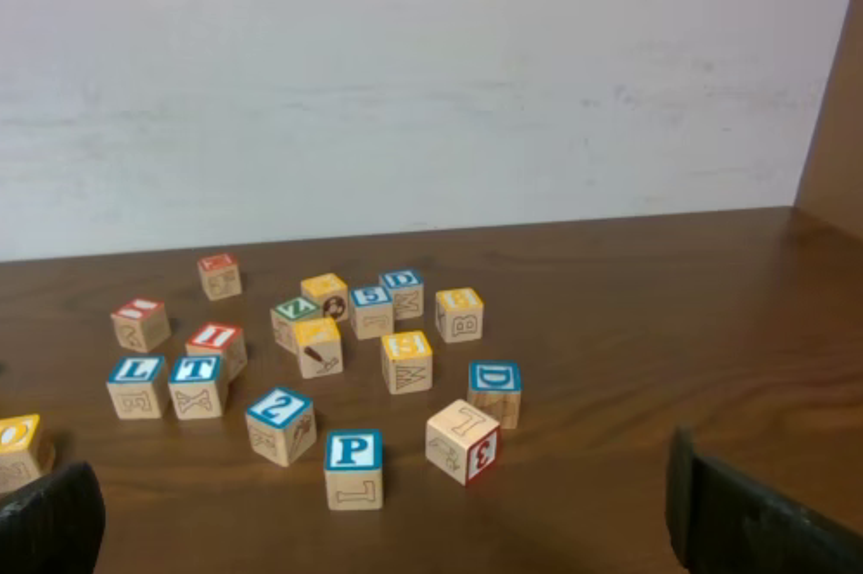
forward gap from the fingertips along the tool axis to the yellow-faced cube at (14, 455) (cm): 17.6
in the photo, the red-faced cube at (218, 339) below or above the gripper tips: above
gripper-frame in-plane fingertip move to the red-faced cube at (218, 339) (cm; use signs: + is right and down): [-11.6, 11.3]
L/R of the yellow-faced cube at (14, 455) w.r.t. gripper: left
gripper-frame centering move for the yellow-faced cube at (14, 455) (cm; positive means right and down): [-20.6, 13.2]
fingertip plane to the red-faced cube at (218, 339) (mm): 280
